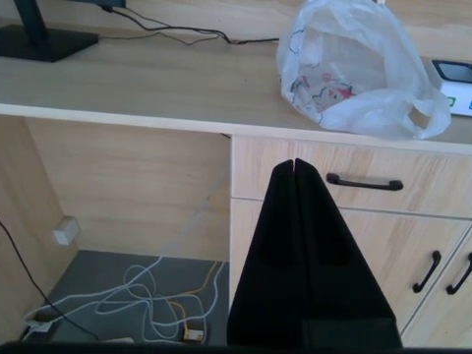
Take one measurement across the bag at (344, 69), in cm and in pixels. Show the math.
Actual span: about 25.3 cm
Edge pixels: (278, 69), (424, 69)
Span in pixels = 424 - 278 = 146 px
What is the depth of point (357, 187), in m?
0.56
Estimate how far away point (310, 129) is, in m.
0.50
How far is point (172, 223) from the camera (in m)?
1.34
